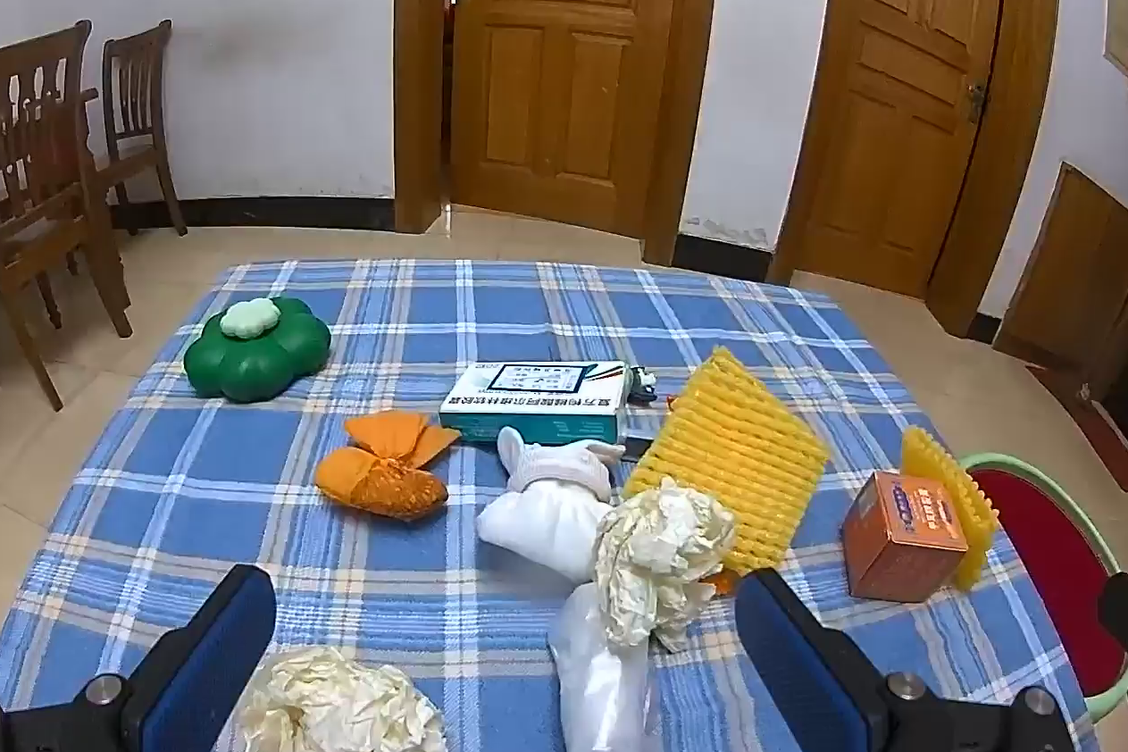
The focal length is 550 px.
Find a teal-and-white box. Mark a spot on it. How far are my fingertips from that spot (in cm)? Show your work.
Where the fingertips would meet: at (509, 555), depth ≈ 13.1 cm
Teal-and-white box: at (553, 404), depth ≈ 26.0 cm
Ahead = object depth - fingertip depth = 26.0 - 13.1 = 12.9 cm
Right of the fingertips ≈ 2.1 cm
Down from the fingertips ≈ -3.9 cm
Total distance = sqrt(ahead^2 + right^2 + down^2) = sqrt(12.9^2 + 2.1^2 + (-3.9)^2) = 13.6 cm
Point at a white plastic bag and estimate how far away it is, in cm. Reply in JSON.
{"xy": [607, 686], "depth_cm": 15.6}
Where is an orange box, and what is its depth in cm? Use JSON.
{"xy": [906, 545], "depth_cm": 18.7}
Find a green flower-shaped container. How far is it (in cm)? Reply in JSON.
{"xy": [260, 367], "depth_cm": 29.3}
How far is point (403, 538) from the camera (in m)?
0.24
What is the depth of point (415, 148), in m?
1.71
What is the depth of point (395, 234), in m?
1.90
